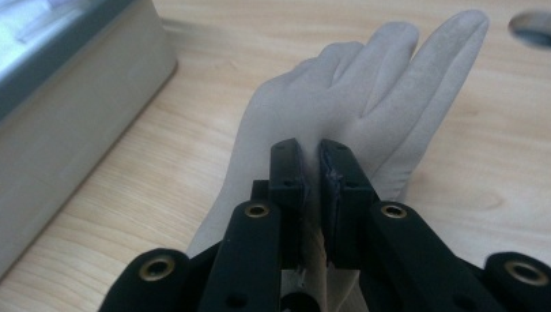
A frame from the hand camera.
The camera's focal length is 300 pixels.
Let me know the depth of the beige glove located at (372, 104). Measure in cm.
13 cm
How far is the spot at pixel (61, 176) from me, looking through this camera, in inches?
8 in
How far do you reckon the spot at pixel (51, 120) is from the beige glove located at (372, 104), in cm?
18 cm
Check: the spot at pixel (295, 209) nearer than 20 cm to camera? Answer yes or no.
yes
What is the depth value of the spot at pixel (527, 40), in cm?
23 cm
